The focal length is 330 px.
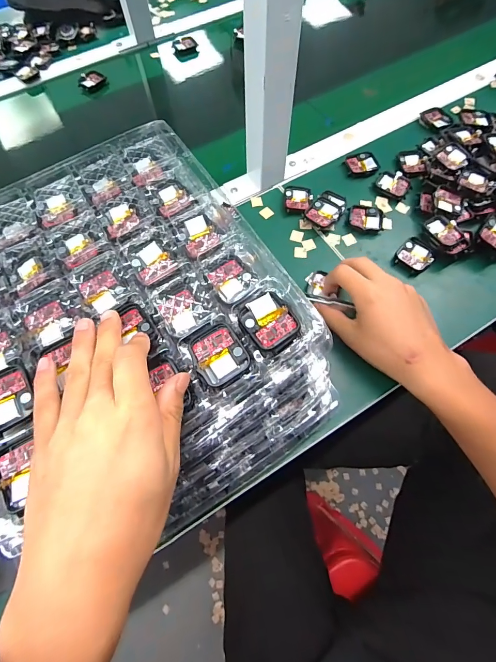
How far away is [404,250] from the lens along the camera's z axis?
0.41 meters

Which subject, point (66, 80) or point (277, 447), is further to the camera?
point (66, 80)

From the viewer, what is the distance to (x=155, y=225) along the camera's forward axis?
0.30 metres

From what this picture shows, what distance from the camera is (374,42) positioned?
1155mm

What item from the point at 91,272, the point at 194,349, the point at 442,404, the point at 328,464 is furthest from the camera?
the point at 328,464

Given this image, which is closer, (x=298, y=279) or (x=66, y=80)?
(x=298, y=279)

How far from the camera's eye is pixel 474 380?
0.32m

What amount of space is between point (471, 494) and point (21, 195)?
0.61 metres

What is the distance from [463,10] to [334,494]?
1829 mm

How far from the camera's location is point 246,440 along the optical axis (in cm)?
29.5

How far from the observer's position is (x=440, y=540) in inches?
18.03

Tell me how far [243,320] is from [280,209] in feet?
0.79

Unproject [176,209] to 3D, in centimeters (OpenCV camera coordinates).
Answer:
(-6.8, -11.7, 30.6)

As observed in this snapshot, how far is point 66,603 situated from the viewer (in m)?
0.16

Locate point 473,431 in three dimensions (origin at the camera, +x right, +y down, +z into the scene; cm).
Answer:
(19.8, 8.6, 31.1)

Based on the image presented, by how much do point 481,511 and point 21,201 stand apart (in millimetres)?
622

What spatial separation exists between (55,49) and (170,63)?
22.4 cm

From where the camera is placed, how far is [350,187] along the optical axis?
1.485 ft

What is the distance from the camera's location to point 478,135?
438mm

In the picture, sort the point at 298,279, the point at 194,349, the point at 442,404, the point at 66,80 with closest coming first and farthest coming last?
1. the point at 194,349
2. the point at 442,404
3. the point at 298,279
4. the point at 66,80

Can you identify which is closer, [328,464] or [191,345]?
[191,345]

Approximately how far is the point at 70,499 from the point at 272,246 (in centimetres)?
33.8

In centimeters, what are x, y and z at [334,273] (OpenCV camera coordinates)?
(9.0, -6.2, 35.1)
